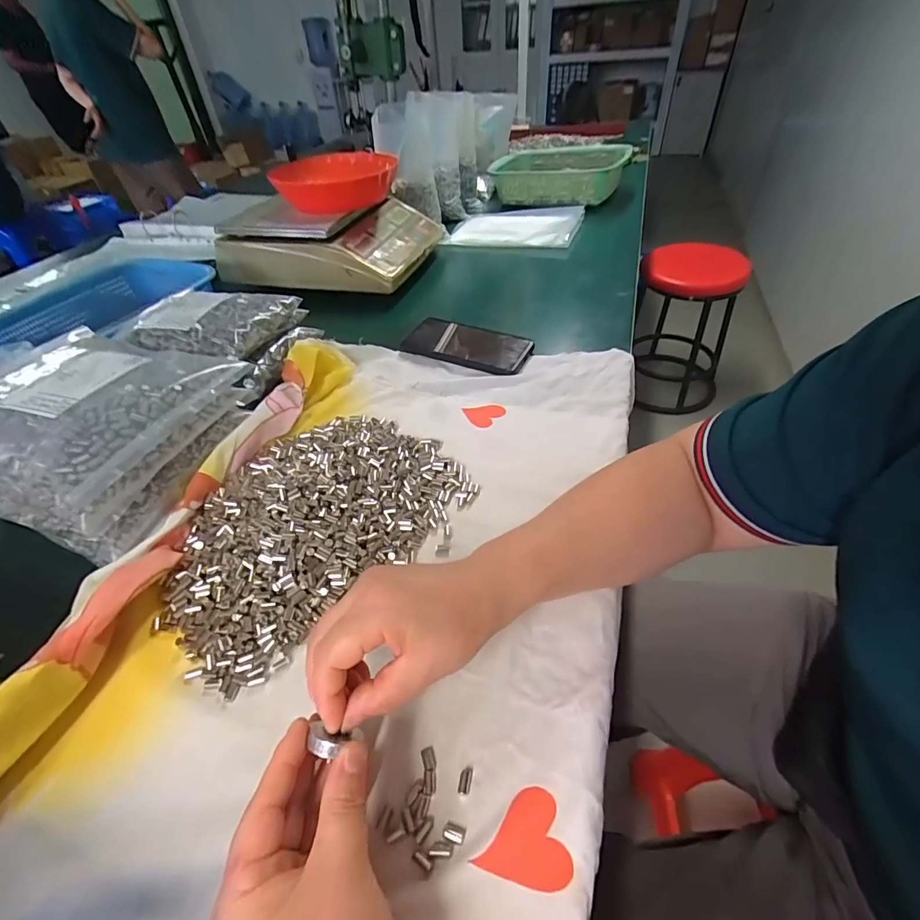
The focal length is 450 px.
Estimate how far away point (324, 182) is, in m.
0.730
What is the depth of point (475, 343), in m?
0.574
